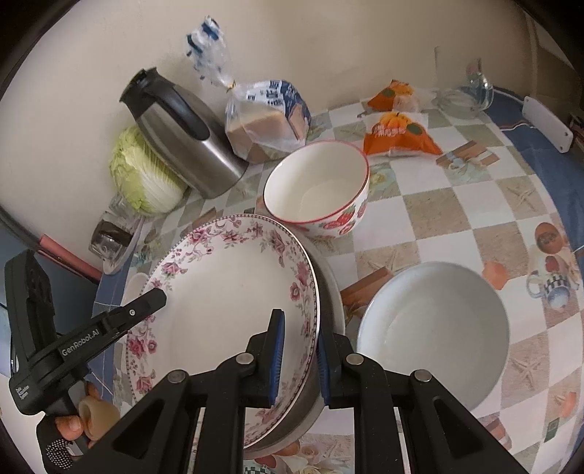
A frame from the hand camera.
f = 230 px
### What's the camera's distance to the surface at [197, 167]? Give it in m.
About 0.338 metres.

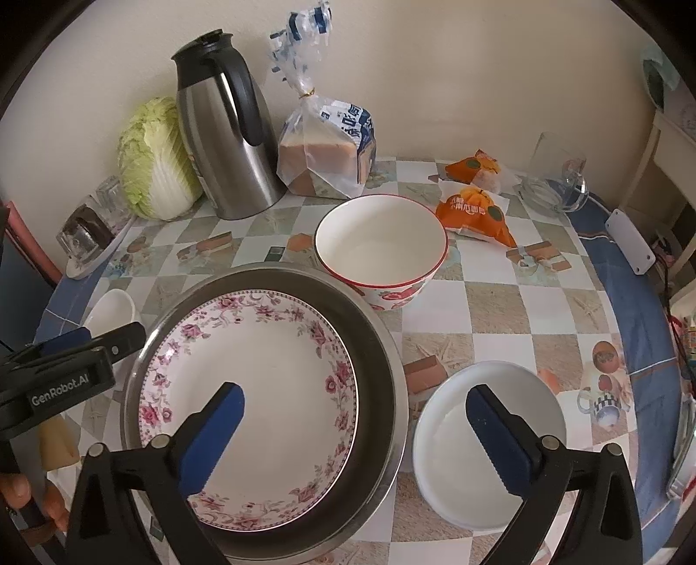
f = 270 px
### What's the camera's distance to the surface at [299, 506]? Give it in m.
About 0.120 metres.

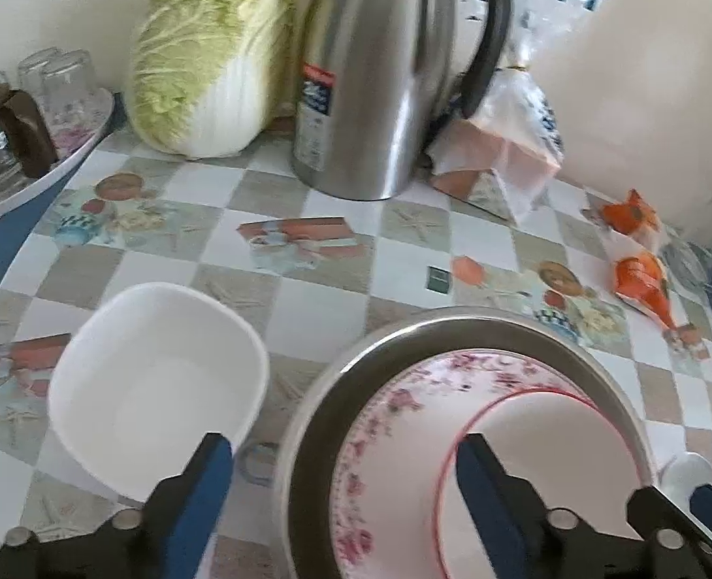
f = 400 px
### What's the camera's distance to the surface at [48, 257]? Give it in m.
About 0.271 metres.

